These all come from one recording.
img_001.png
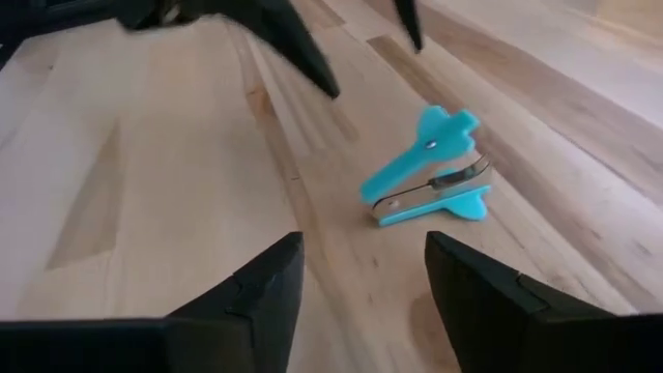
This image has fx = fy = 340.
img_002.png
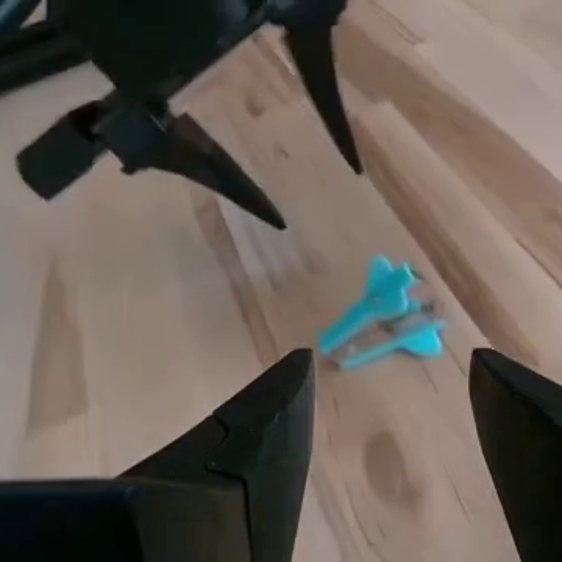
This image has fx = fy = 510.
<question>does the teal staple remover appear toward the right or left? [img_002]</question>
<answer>right</answer>
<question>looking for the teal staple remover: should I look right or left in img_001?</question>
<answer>right</answer>
